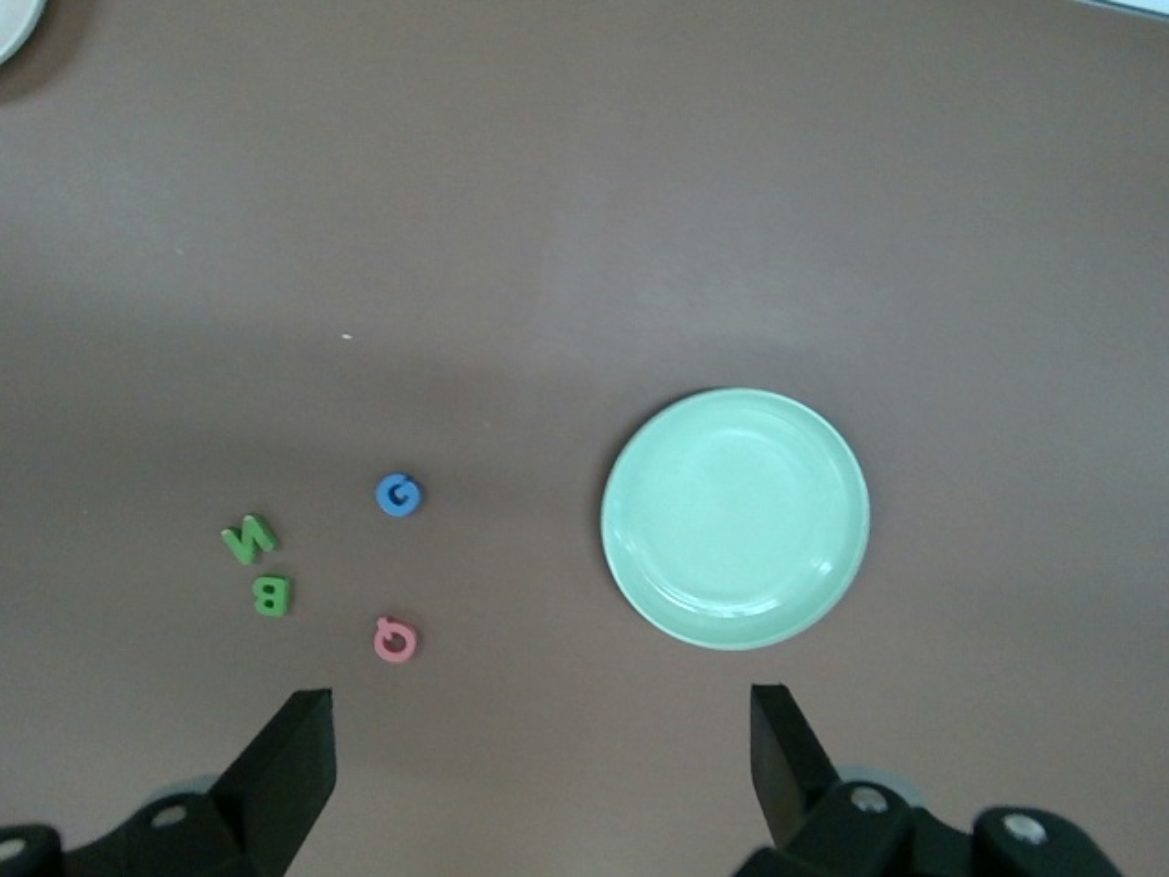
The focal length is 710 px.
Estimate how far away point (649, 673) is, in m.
0.56
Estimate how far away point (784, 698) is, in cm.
13.7
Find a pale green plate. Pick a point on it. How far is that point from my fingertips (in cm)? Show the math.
Where the fingertips would meet: pixel (542, 698), depth ≈ 16.4 cm
Pale green plate: pixel (737, 497), depth ≈ 54.1 cm
Forward = object depth − fingertip depth = 54.1 − 16.4 = 37.7 cm
Right of the fingertips ≈ 12.4 cm
Down from the fingertips ≈ -1.7 cm
Distance = √(forward² + right² + down²) = √(37.7² + 12.4² + (-1.7)²) = 39.7 cm
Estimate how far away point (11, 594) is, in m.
0.55
